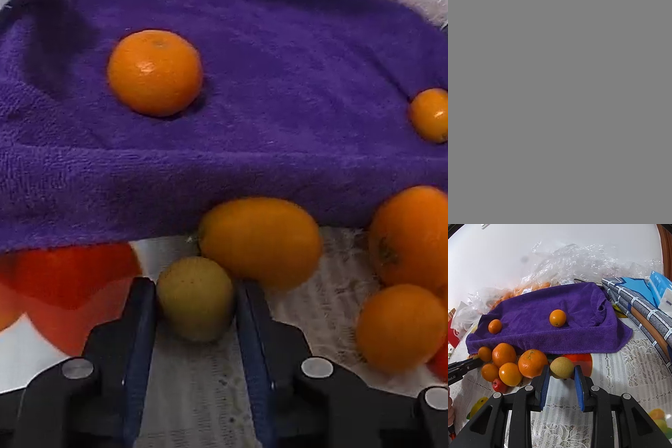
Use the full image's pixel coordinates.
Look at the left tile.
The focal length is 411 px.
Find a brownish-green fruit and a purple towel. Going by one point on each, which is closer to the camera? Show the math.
Brownish-green fruit: pixel (195, 311), depth ≈ 10.9 cm
Purple towel: pixel (268, 71), depth ≈ 22.9 cm
Compare the depths: 10.9 < 22.9
Answer: brownish-green fruit
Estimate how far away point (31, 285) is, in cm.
12.1
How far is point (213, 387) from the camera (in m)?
0.116
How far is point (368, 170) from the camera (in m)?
0.143
